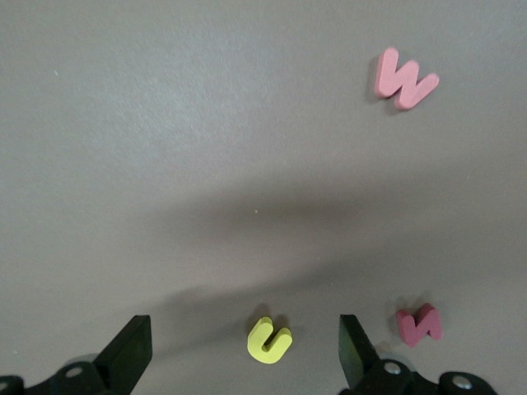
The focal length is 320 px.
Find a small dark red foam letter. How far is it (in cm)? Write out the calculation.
Location: (419, 325)
Edge pixels: (399, 330), (440, 319)
Size in pixels = sqrt((440 - 399)^2 + (330 - 319)^2) = 42 px
True size ≈ 2.8 cm
Depth = focal length * true size / size in pixels = 320 * 2.8 / 42 = 21.3 cm
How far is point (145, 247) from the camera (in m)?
0.19
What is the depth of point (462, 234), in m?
0.20
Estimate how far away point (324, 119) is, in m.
0.19
